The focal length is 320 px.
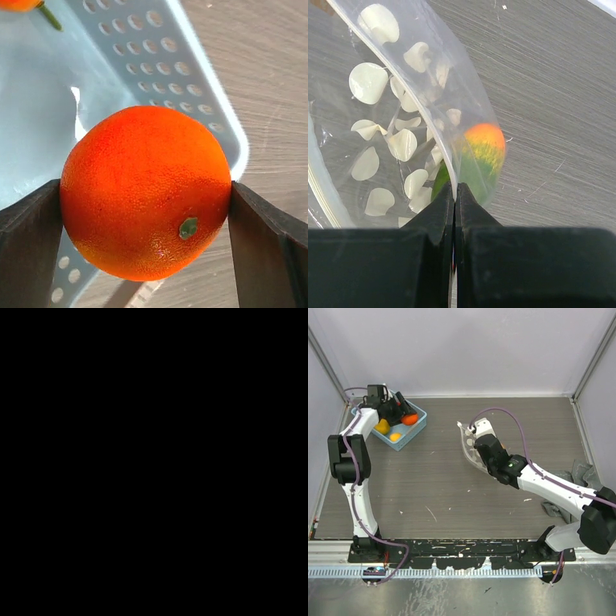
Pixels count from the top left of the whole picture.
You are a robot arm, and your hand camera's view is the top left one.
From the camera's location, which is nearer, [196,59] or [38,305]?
[38,305]

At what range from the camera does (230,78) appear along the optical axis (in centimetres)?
28.8

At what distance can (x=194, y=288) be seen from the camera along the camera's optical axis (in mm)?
331

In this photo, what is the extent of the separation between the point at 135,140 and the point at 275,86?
25.7 cm

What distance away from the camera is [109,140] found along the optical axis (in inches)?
4.77

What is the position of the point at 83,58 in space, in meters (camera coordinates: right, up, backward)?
(-0.046, 0.062, -0.203)

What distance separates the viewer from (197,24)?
25.2 cm

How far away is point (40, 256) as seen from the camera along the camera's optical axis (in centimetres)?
11.5

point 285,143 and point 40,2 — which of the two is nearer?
point 40,2

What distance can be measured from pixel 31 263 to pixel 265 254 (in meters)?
0.08

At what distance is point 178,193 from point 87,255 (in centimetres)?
4.4

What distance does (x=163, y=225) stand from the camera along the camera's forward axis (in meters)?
0.12

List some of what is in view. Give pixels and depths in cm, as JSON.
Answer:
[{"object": "orange toy fruit", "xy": [147, 191], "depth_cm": 11.4}, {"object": "light-blue basket", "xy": [156, 34], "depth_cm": 16.4}]

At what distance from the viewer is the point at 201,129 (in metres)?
0.13

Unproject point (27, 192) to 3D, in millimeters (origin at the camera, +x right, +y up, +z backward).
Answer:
(-82, -25, -201)

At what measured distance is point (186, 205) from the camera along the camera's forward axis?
11.8 centimetres

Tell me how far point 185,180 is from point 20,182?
0.409 feet
